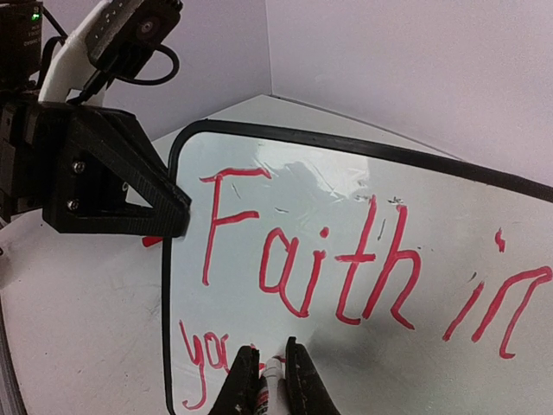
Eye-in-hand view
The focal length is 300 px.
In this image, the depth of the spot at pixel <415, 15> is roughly 40.7 cm.
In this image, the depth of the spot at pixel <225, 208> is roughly 12.7 cm.
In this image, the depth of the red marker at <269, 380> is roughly 8.5 cm.
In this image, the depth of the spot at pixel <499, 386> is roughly 8.7 cm.
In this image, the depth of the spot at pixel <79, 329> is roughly 26.3 cm.
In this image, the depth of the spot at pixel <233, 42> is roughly 62.1 cm.
